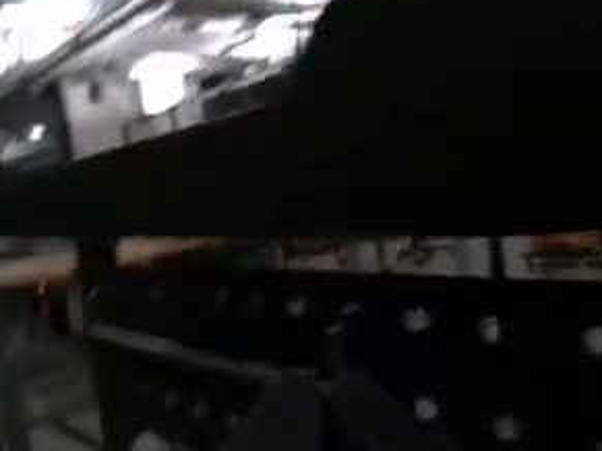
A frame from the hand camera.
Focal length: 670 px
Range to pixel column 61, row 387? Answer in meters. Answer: Around 2.640 meters.
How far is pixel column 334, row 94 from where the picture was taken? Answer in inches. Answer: It's 4.4 inches away.
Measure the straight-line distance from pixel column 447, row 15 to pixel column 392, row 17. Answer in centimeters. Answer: Roughly 0.9 centimeters in a straight line.
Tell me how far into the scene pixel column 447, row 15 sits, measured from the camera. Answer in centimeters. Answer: About 10.1 centimeters.
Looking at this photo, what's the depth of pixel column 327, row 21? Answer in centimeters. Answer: Roughly 11.2 centimeters.
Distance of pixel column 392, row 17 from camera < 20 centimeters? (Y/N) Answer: Y
